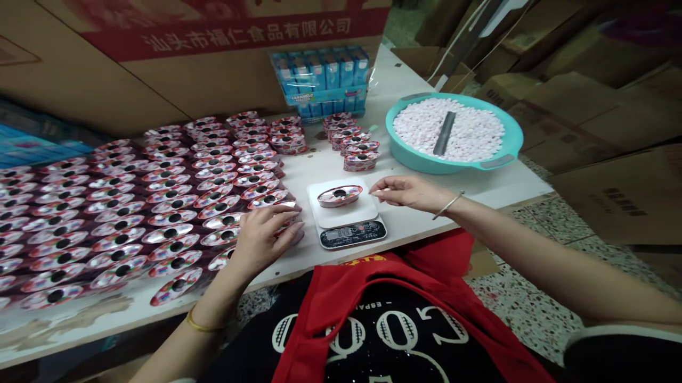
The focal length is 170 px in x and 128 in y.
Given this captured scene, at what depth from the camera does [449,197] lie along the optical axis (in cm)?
20.9

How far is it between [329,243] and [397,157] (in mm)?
342

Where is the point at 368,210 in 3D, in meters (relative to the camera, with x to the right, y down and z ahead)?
(0.065, 0.055, 0.371)

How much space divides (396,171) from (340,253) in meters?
0.306

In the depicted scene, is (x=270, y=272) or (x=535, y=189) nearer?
(x=270, y=272)

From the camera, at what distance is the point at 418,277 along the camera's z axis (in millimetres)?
163

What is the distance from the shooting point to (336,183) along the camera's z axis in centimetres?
39.7

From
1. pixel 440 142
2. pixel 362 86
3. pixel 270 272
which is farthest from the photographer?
pixel 362 86

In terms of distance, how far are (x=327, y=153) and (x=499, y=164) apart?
0.393 meters

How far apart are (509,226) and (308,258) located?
1.102 feet

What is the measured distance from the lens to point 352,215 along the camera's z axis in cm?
36.5

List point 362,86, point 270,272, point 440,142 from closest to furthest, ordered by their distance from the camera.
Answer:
point 270,272 < point 440,142 < point 362,86

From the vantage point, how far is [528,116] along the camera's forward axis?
3.907ft

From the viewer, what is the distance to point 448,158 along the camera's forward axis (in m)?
0.374

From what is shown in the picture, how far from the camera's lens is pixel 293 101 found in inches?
16.64

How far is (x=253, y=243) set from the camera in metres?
0.224

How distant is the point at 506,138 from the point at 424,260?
43.6 centimetres

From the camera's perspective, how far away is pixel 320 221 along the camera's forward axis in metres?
0.360

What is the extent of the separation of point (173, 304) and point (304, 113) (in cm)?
64.9

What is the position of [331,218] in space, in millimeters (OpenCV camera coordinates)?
(-16, 77, 360)

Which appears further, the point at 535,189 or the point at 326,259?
the point at 535,189

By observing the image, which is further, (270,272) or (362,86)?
(362,86)

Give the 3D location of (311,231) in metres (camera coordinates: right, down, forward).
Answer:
(-0.062, 0.121, 0.381)
